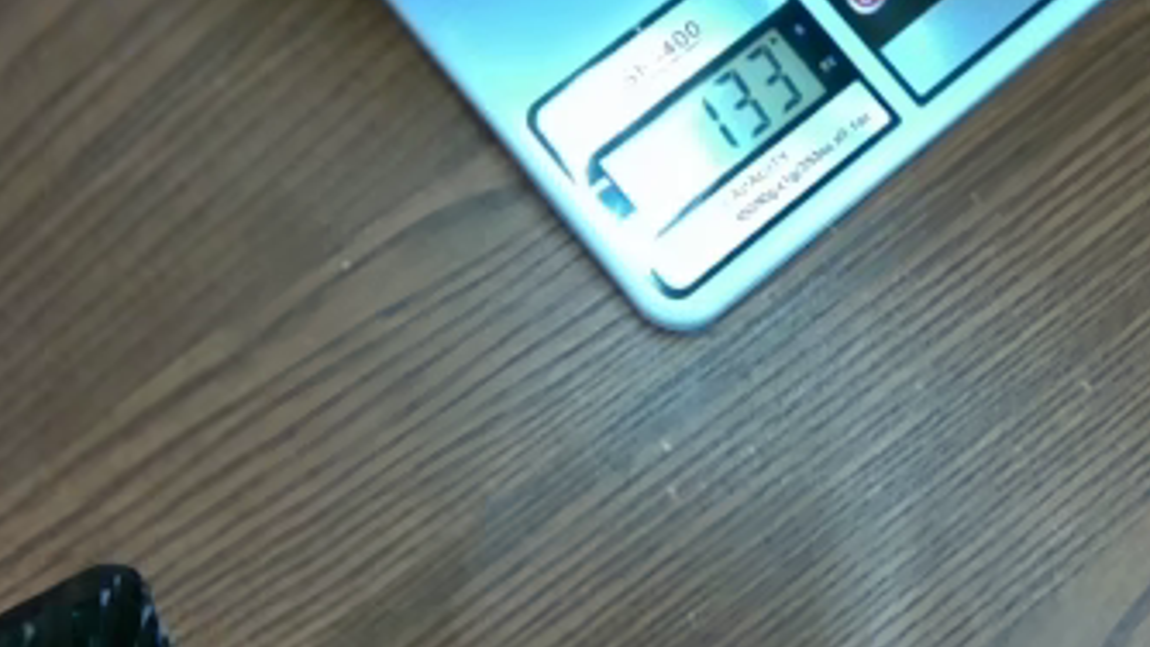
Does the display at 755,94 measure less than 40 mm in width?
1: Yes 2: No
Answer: 1
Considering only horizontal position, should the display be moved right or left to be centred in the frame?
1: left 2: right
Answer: 1
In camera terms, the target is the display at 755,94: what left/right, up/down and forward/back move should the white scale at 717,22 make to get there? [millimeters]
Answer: 9 mm right, 17 mm down, 0 mm back
